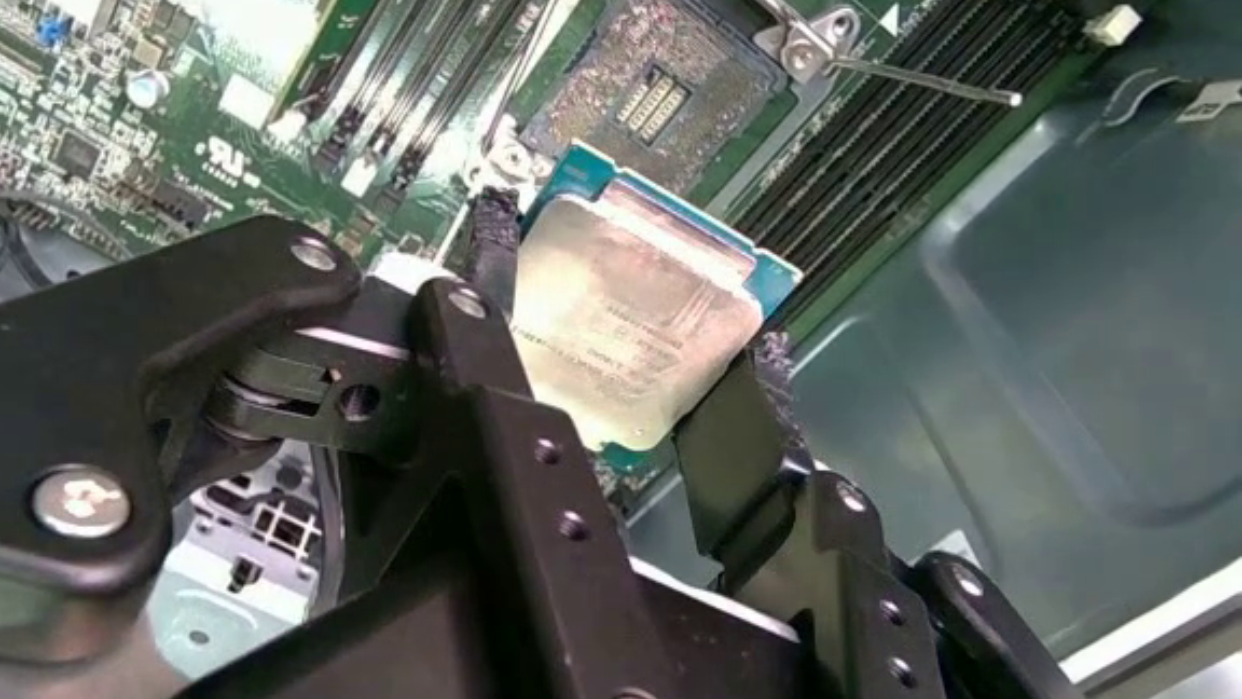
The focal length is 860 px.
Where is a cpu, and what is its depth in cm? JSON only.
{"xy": [622, 348], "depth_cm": 14.8}
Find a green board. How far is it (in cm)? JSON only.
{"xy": [80, 93], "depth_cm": 24.6}
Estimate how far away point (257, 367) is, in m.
0.10
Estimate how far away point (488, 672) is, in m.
0.07
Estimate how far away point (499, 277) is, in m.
0.12
